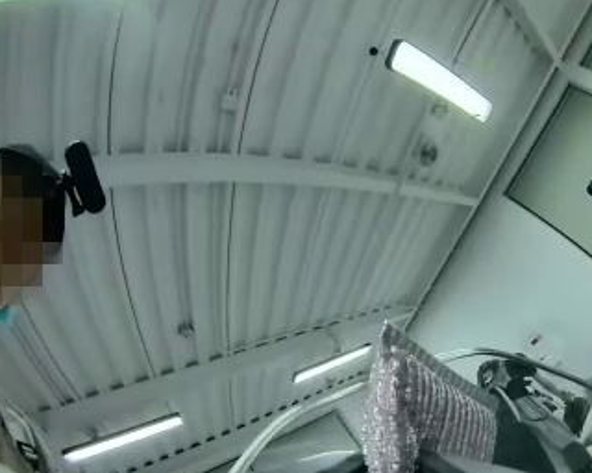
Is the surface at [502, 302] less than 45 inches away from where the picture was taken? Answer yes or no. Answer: no
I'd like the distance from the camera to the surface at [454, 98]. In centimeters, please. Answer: 181.7 centimeters
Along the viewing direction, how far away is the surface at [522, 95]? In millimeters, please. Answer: 2429 millimeters
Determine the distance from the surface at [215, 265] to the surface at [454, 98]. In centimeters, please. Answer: 212.7 centimeters
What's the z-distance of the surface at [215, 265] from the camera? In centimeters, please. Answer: 222.0 centimeters
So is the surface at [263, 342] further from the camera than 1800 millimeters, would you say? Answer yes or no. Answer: yes
